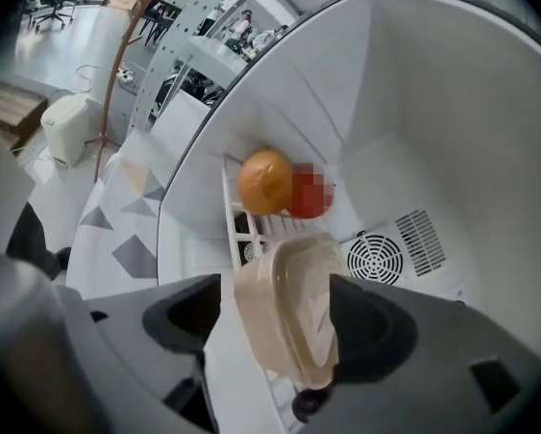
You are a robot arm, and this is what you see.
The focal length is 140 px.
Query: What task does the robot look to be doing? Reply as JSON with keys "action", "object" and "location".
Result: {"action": "grasping or placing", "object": "beige container", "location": "inside a white vented enclosure"}
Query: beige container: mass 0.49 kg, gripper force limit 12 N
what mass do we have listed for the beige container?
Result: The beige container's listed mass is 0.49 kg.
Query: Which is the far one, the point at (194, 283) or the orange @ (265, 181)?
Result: The orange @ (265, 181).
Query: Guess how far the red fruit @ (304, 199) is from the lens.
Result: Approximately 188 mm.
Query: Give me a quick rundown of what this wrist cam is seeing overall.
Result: The camera looks past two dark gripper fingers into a white bin-like enclosure with vents on its inner wall. A beige container sits between the fingers, with an orange round fruit and a partly pixelated red item by a white rack. Outside the enclosure there's a room with a pale floor, office chairs and cluttered shelving.
